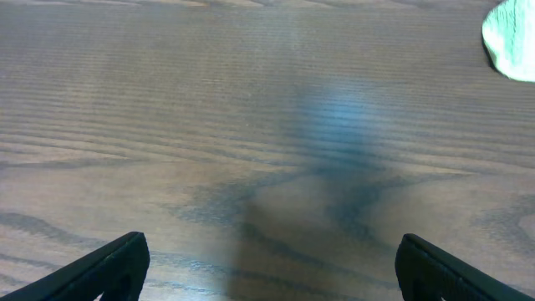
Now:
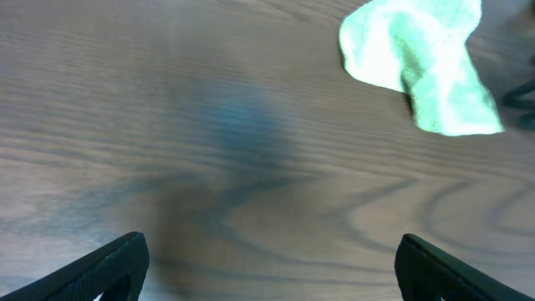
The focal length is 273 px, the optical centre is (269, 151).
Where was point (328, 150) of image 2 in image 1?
[481, 143]
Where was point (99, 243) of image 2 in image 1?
[240, 232]
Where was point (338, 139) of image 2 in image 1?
[492, 130]
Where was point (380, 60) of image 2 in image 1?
out of view
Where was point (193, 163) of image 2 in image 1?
[323, 158]
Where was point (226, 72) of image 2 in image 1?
[350, 69]
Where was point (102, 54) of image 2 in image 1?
[237, 66]
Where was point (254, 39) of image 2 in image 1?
[375, 35]
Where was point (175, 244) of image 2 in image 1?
[311, 240]
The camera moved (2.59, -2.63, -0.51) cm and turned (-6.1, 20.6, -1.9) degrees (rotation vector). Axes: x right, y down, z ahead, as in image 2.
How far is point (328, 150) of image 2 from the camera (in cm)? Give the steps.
Same point in image 1: (481, 143)
Lens distortion: small
Corrected for the turn = (481, 143) rotated by (6.1, -20.6, 1.9) degrees = (355, 122)
Parallax in y = 122 - 150 = -28 px
Pixels from centre = 122 - 151 = -29 px
Depth = (focal length · move down - pixels from centre · move ahead) / parallax = (273 · (-2.63) - (-29) · (-0.51)) / (-28) = (-717.99 - 14.79) / (-28) = -732.78 / (-28) = 26.2 cm
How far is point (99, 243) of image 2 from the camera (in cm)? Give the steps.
Same point in image 1: (240, 232)
Lens distortion: small
Corrected for the turn = (240, 232) rotated by (6.1, -20.6, 1.9) degrees = (132, 205)
Parallax in y = 205 - 243 = -38 px
Pixels from centre = 205 - 151 = 54 px
Depth = (focal length · move down - pixels from centre · move ahead) / parallax = (273 · (-2.63) - 54 · (-0.51)) / (-38) = (-717.99 - (-27.54)) / (-38) = -690.45 / (-38) = 18.2 cm
